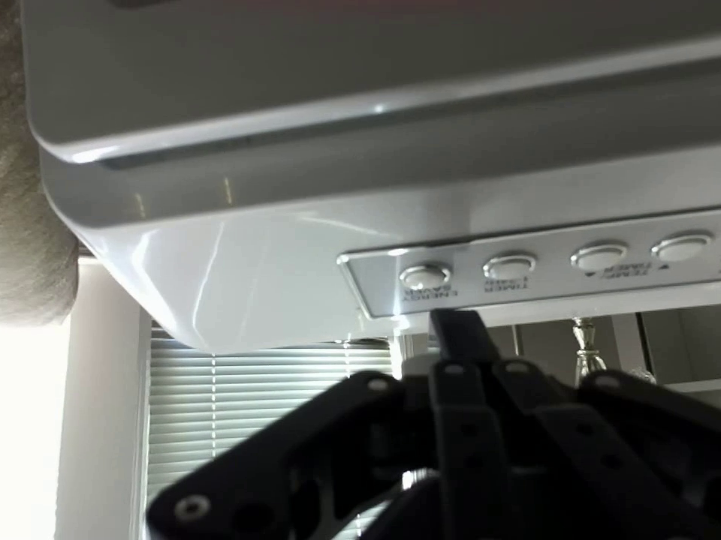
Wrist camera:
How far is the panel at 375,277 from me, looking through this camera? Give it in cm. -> 17.5 centimeters
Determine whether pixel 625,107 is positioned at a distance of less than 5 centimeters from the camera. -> no
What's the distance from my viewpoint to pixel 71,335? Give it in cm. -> 106.1 centimeters
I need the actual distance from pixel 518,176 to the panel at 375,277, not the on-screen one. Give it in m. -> 0.059 meters
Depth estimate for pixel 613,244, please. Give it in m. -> 0.159 meters
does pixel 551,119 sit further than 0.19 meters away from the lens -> no
